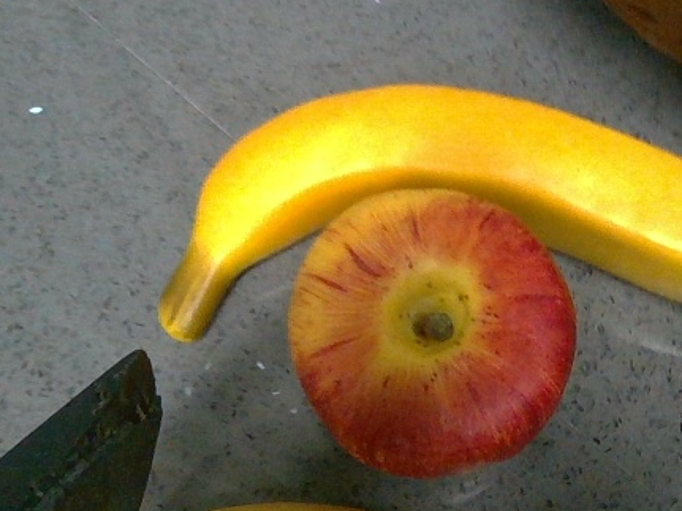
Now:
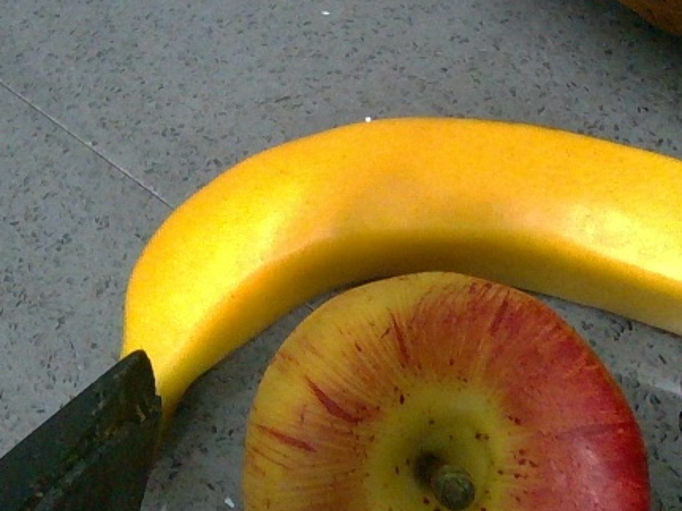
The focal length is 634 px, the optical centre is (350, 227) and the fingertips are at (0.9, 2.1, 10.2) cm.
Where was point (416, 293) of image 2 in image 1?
[429, 197]
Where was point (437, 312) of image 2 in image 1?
[442, 211]
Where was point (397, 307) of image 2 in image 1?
[414, 204]
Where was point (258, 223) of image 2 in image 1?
[312, 151]
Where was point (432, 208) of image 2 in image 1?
[447, 153]
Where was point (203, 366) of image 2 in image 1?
[253, 257]
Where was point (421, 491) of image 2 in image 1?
[416, 334]
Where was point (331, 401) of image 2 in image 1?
[361, 260]
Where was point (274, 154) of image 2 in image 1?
[326, 102]
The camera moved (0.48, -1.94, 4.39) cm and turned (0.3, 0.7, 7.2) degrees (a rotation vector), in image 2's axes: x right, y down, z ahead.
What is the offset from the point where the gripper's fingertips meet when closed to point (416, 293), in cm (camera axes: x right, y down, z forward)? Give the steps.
Match in image 1: (429, 197)
Lens distortion: small
With the camera's turn undone = (429, 197) rotated by (-0.3, -0.7, -7.2) degrees = (417, 191)
Disparity in y = 191 - 293 = -102 px
Pixels from centre = 191 - 227 = -36 px
Depth = (focal length × move down - pixels from centre × move ahead) / disparity = (634 × (-1.94) - (-36) × 4.39) / (-102) = (-1229.96 - (-158.04)) / (-102) = -1071.92 / (-102) = 10.5 cm
Right of the camera = (x - centre x) × depth / focal length = (416 - 350) × 10.5 / 634 = 1.1 cm
Down from the camera = (y - centre y) × depth / focal length = (293 - 227) × 10.5 / 634 = 1.1 cm
From the fingertips = (right, down, depth) - fingertips = (1.1, 1.1, 10.5) - (0.9, 2.1, 10.2) = (0.2, -1.0, 0.3) cm
Between the fingers? maybe
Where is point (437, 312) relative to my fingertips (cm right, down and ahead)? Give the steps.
Match in image 1: (442, 211)
Lens distortion: small
With the camera's turn undone = (442, 211) rotated by (-0.3, -0.7, -7.2) degrees = (432, 203)
Disparity in y = 203 - 312 = -109 px
Pixels from centre = 203 - 227 = -24 px
Depth = (focal length × move down - pixels from centre × move ahead) / disparity = (634 × (-1.94) - (-24) × 4.39) / (-109) = (-1229.96 - (-105.36)) / (-109) = -1124.6 / (-109) = 10.3 cm
Right of the camera = (x - centre x) × depth / focal length = (437 - 350) × 10.3 / 634 = 1.4 cm
Down from the camera = (y - centre y) × depth / focal length = (312 - 227) × 10.3 / 634 = 1.4 cm
From the fingertips = (right, down, depth) - fingertips = (1.4, 1.4, 10.3) - (0.9, 2.1, 10.2) = (0.5, -0.7, 0.1) cm
Between the fingers? yes
